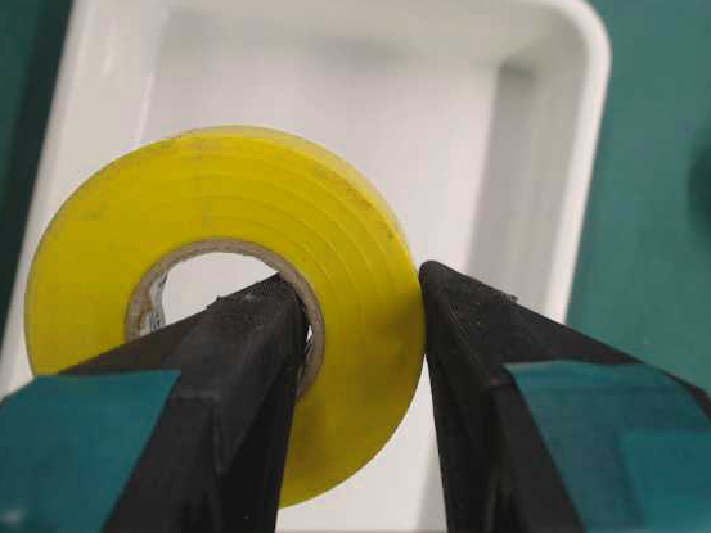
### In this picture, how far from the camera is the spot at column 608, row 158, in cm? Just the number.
37.4

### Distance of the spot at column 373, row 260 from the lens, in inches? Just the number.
5.7

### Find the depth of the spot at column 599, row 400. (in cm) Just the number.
9.3

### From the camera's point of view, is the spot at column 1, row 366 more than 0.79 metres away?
no

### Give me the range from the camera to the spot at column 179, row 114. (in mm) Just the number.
390

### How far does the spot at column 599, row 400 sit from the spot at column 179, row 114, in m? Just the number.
0.329

